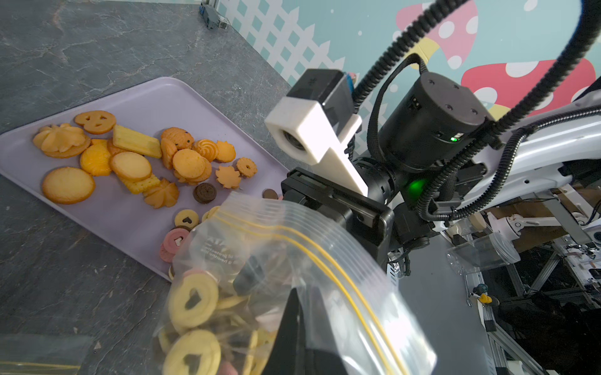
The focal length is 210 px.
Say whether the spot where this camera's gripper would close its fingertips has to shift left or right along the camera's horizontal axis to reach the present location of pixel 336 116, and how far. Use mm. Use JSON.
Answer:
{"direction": "right", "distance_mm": 19}

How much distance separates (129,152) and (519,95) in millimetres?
798

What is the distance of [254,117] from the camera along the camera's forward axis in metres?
0.493

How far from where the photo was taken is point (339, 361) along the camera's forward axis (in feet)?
0.190

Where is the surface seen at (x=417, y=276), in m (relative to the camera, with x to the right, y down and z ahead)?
(0.305, 0.238, 0.561)

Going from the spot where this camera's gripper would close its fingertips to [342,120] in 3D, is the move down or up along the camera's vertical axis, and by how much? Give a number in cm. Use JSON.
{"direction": "up", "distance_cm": 8.4}

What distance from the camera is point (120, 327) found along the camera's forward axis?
21.4cm

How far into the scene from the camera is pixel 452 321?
55.4 cm

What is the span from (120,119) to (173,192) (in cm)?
13.6

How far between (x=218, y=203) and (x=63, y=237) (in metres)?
0.165

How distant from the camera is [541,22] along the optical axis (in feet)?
1.414

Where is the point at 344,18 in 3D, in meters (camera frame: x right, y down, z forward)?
(0.110, -0.409, 0.562)

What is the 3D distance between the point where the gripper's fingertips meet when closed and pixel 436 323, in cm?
59.7

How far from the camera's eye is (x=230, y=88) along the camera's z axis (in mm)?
495

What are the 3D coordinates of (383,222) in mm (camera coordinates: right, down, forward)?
(54, 26, 141)

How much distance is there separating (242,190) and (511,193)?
441mm

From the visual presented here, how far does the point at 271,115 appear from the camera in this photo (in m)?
0.120

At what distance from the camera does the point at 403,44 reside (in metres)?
0.106

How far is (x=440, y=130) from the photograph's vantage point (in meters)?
0.154

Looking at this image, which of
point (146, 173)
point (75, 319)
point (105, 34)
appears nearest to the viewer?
point (75, 319)

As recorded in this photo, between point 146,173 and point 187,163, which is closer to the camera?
point 146,173

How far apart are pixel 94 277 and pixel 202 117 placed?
0.277 metres

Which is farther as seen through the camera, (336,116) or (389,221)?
(389,221)

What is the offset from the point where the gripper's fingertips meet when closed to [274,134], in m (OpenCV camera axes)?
(-0.017, -0.076, 0.027)

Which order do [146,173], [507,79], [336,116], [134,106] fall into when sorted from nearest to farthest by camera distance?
[336,116]
[146,173]
[134,106]
[507,79]

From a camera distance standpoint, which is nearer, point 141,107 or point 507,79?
point 141,107

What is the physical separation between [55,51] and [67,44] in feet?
0.076
